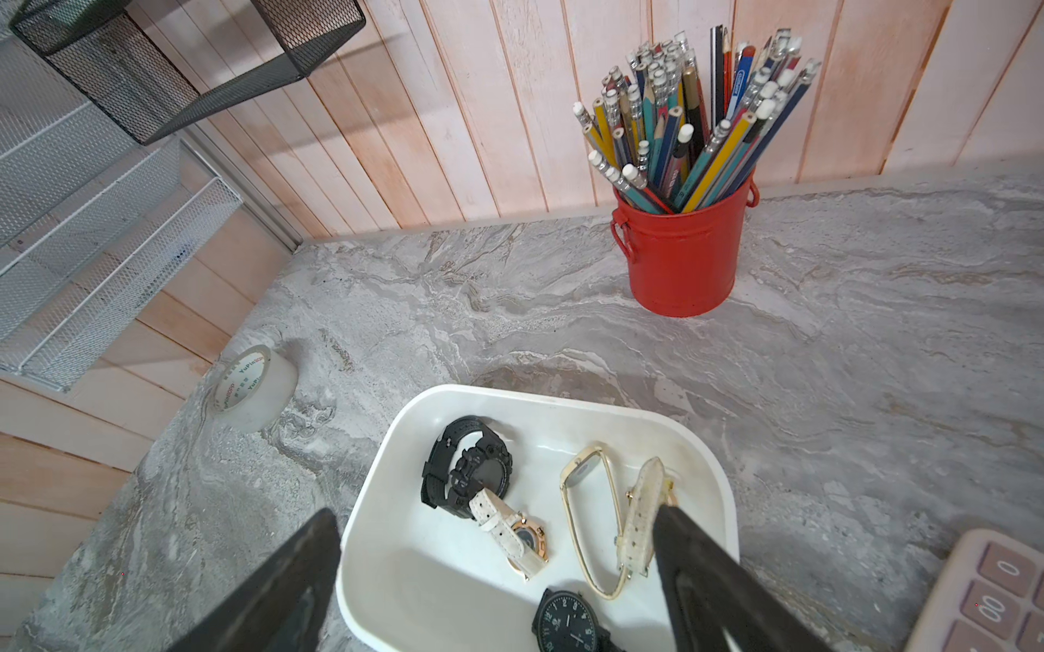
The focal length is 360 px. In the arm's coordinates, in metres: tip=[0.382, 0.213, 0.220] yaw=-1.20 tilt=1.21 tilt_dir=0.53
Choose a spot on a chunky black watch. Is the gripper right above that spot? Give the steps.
Chunky black watch: pixel (484, 465)
Where the gripper would land: (620, 609)
Error right in the image ≈ -0.080 m
Error up in the image ≈ 0.083 m
Image right, in the arm's axes = (cos(yaw), sin(yaw)) = (cos(-1.20), sin(-1.20)) = (0.362, -0.932)
Image up, in the arm's axes = (-sin(yaw), cos(yaw)) = (0.932, 0.362)
Move = error right × image right + error up × image up = -0.080 × (0.362, -0.932) + 0.083 × (0.932, 0.362) = (0.048, 0.105) m
Target = tip + move = (0.382, 0.213) + (0.048, 0.105) = (0.430, 0.318) m
Length of the move = √(0.048² + 0.105²) = 0.115 m
Lined up (within 0.02 m)? 0.115 ≥ 0.02, so no
